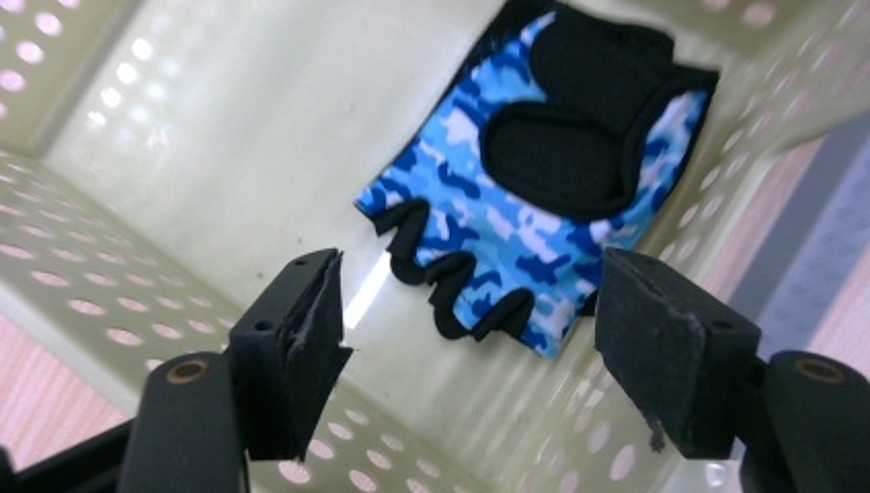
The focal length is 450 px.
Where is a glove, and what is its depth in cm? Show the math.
Location: (530, 179)
Edges: (433, 308), (637, 24)
Apparent size = √((637 - 433)² + (308 - 24)²) = 350 px
True size ≈ 13.0 cm
Depth = focal length · true size / apparent size = 450 · 13.0 / 350 = 16.7 cm
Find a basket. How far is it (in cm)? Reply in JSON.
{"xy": [206, 118], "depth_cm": 20.6}
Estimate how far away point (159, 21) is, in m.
0.215
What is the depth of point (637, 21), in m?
0.181
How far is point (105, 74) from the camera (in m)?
0.216
